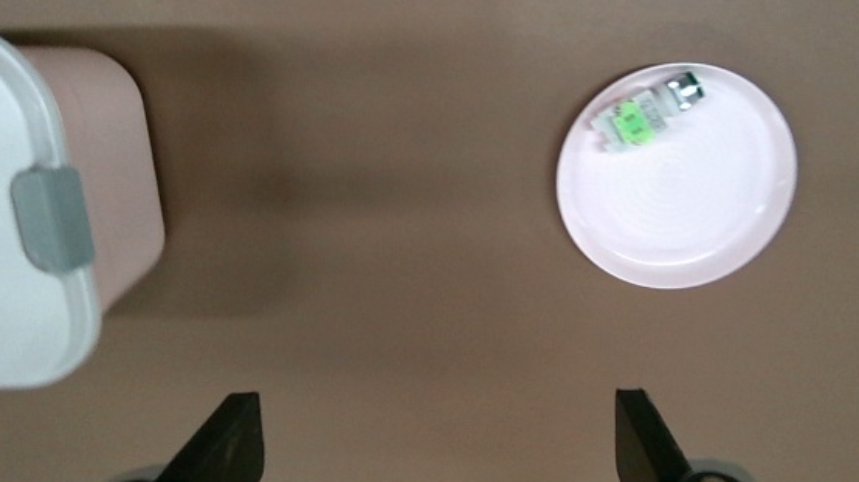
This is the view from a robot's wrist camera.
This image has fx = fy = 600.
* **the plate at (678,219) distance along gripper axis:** 0.329 meters.
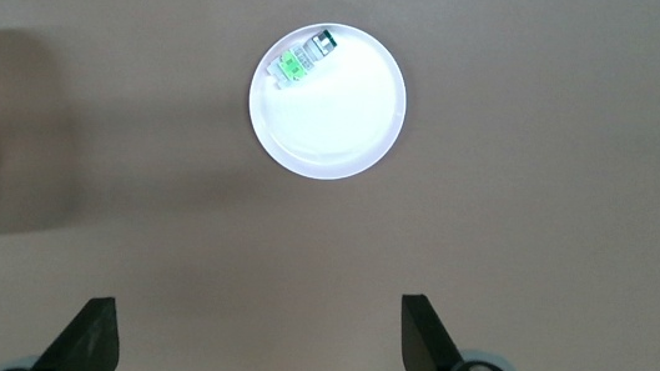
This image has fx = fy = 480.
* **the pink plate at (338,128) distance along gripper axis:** 0.427 meters.
